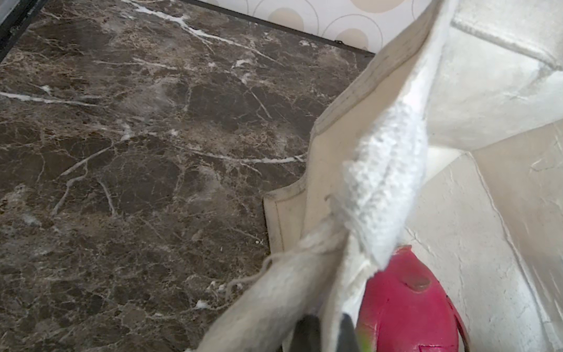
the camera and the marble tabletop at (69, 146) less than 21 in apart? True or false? true
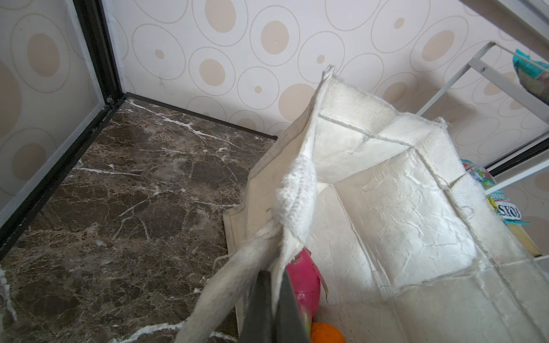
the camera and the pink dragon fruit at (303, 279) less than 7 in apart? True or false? false
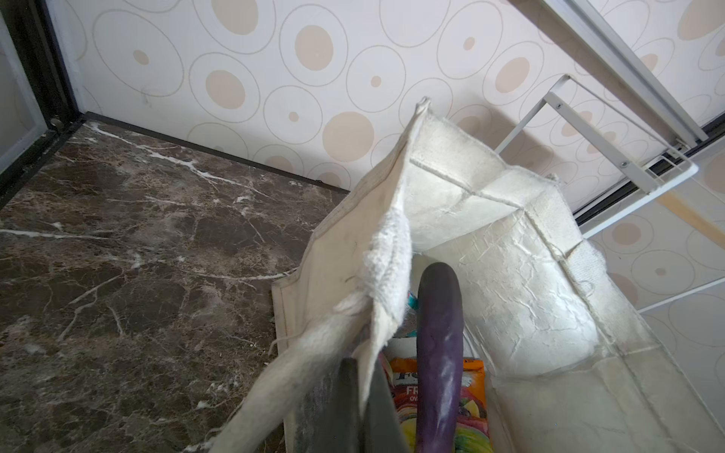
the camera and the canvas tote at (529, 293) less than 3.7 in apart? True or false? false
